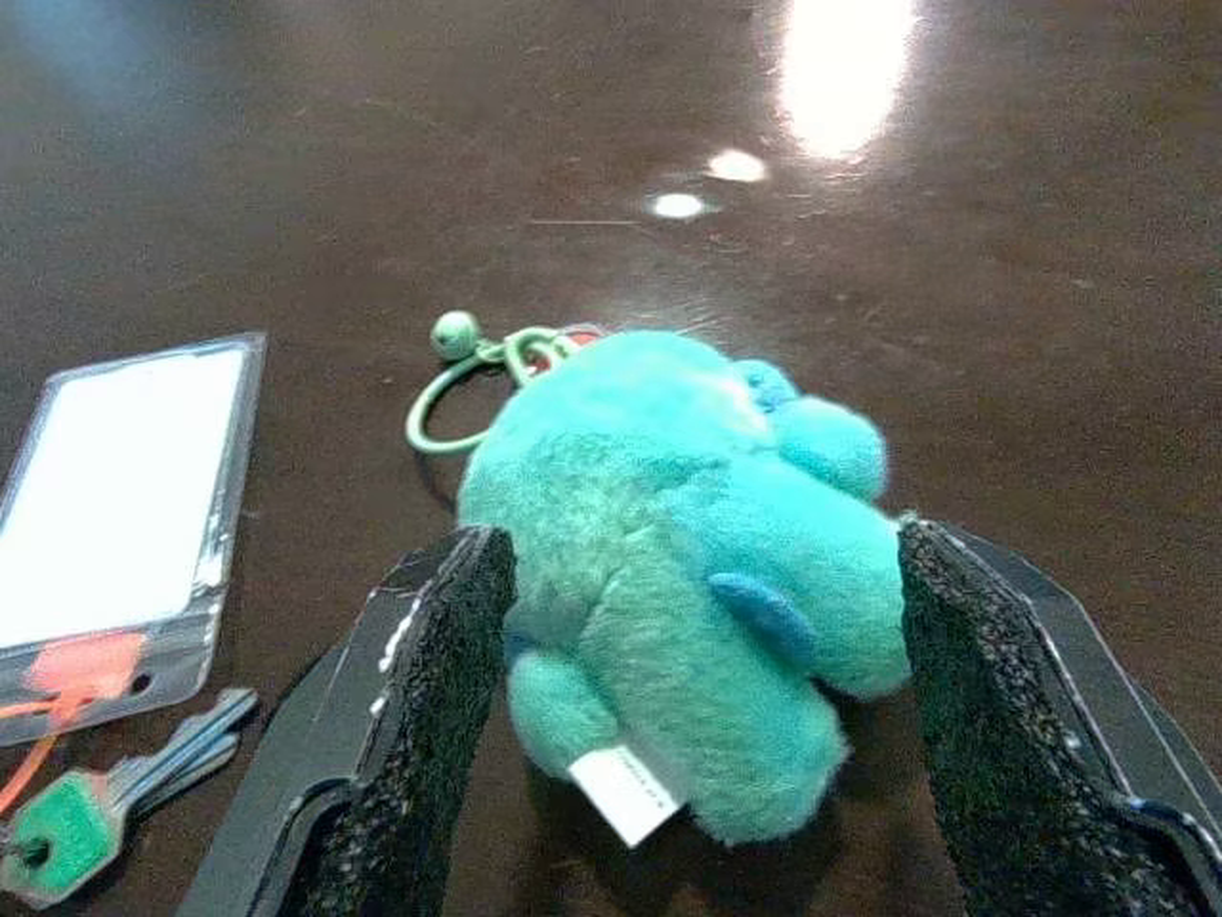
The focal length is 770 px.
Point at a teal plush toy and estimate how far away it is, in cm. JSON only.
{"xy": [680, 497], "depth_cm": 12.7}
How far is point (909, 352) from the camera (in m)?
0.192
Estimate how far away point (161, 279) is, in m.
0.246
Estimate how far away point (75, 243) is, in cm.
26.2
